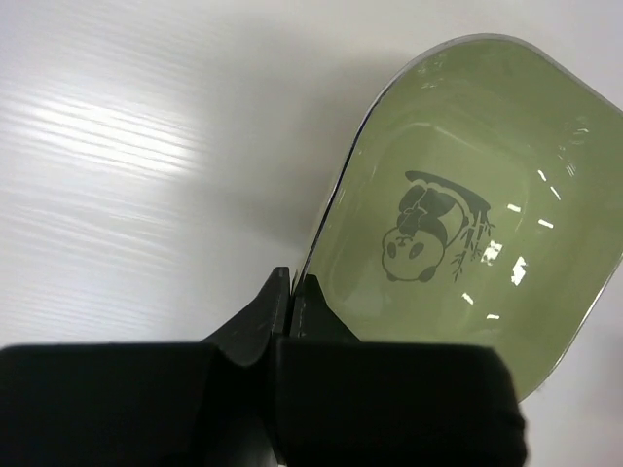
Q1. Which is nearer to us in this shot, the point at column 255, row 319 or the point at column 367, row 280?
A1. point at column 255, row 319

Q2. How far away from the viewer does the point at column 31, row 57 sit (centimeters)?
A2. 15.7

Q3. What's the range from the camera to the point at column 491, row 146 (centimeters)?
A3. 16.5

